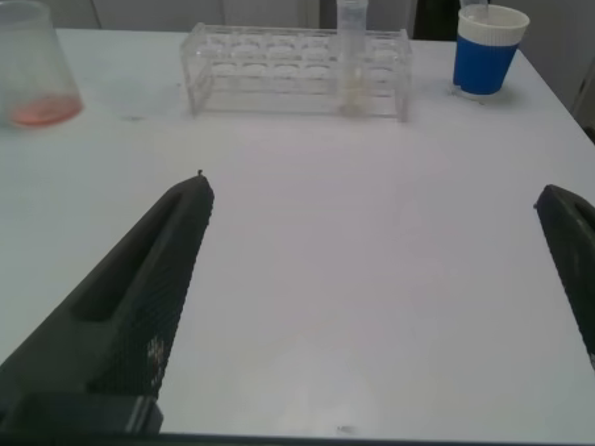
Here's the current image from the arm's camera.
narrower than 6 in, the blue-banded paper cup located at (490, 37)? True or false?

true

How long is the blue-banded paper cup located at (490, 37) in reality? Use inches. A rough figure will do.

4 in

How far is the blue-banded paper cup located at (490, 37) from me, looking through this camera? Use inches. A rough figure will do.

18 in

